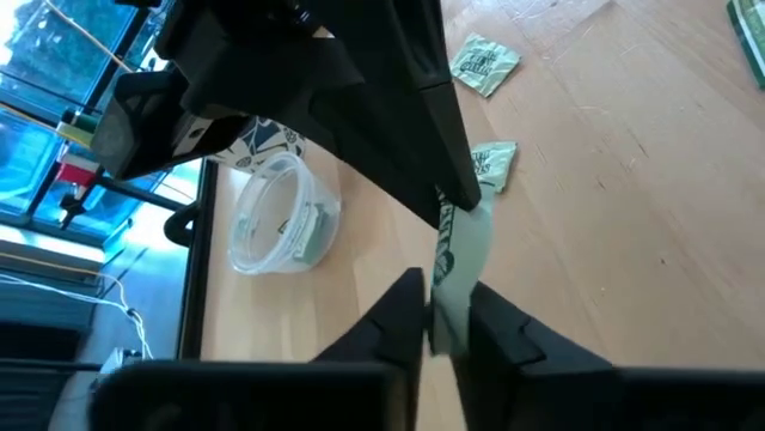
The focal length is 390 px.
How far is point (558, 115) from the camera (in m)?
0.225
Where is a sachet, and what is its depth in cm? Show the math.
Position in the image: (460, 254)
Opposite edges: (438, 239), (488, 251)
Span in pixels = sqrt((488 - 438)^2 + (251 - 239)^2) = 51 px
Physical span ≈ 1.3 cm
Distance from the camera = focal length * physical span / span in pixels = 390 * 1.3 / 51 = 9.9 cm
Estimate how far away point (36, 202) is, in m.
3.721
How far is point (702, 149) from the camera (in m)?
0.170
